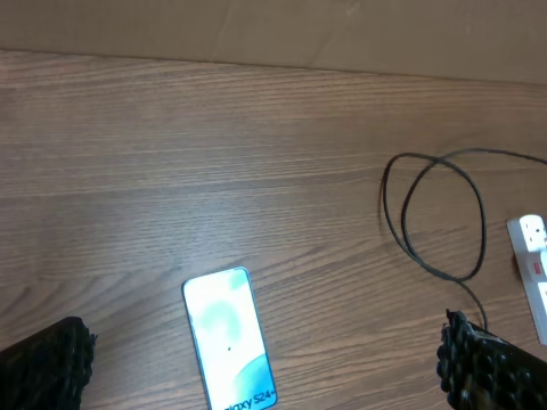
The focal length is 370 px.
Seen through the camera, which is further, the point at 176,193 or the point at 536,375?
the point at 176,193

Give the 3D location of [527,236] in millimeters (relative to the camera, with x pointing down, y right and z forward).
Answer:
(51, 411, 599)

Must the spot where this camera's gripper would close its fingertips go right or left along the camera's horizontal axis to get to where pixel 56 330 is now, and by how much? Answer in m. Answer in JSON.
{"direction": "left", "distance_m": 0.047}

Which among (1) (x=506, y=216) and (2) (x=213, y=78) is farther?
(1) (x=506, y=216)

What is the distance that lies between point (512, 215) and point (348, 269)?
0.347 metres

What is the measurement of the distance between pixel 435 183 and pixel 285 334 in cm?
33.6

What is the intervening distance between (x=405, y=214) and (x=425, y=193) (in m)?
0.057

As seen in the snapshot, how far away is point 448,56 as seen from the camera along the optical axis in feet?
1.892

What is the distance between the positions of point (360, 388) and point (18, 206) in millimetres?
442

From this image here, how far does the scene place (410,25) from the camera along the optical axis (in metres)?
0.484

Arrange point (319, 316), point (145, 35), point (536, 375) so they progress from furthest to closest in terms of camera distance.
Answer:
point (319, 316) > point (145, 35) > point (536, 375)

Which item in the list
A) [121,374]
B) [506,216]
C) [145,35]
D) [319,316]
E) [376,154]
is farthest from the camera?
[506,216]

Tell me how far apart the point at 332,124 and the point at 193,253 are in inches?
10.58

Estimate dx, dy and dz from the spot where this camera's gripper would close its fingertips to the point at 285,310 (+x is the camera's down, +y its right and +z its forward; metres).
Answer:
(0.093, 0.016, 0.353)

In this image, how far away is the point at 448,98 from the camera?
636 mm

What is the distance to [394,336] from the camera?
496 millimetres

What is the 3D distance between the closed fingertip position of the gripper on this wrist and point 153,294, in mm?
334

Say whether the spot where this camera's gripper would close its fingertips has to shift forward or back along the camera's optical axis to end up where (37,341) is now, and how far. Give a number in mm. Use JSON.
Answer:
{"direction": "back", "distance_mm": 18}

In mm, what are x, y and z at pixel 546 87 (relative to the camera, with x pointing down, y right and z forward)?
(-241, 557, 754)

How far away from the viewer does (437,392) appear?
50.3 cm

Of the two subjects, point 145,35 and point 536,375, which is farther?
point 145,35

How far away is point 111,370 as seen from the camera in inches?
14.48

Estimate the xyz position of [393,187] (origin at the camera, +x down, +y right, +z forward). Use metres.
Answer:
(-0.026, 0.178, 0.550)

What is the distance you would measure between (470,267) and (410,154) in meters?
0.197

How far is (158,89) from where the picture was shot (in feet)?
1.475

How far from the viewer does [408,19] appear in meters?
0.472

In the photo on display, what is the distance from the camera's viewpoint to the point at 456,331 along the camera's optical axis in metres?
0.093
